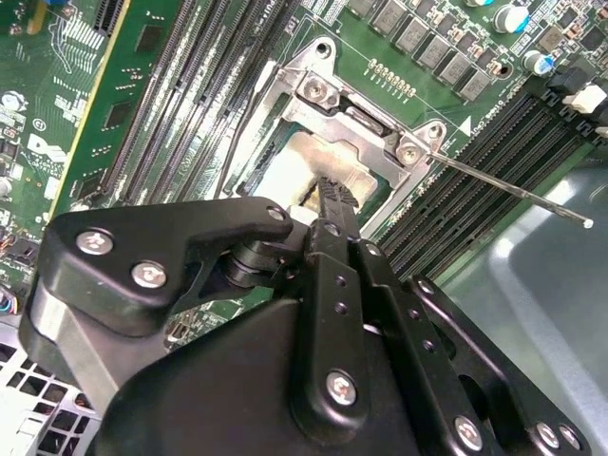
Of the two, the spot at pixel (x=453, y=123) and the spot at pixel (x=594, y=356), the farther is the spot at pixel (x=453, y=123).
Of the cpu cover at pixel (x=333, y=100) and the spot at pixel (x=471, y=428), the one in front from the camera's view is the spot at pixel (x=471, y=428).
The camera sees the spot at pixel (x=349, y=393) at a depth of 62 mm.
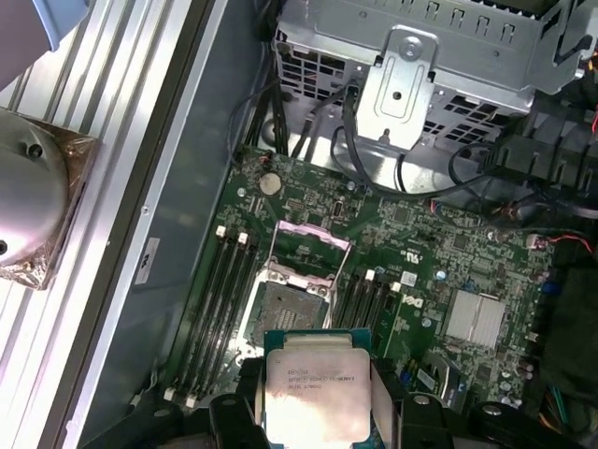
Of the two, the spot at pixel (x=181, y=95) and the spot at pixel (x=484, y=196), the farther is the spot at pixel (x=484, y=196).
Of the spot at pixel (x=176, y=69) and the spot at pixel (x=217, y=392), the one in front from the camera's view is the spot at pixel (x=176, y=69).
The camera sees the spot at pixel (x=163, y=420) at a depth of 102 mm.
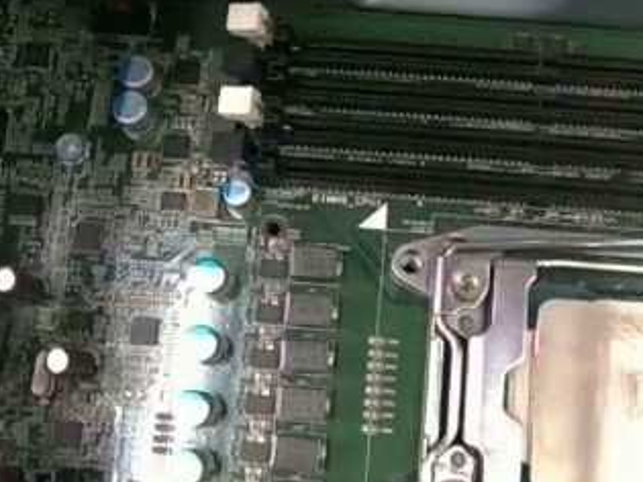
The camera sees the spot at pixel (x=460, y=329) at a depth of 177 mm.
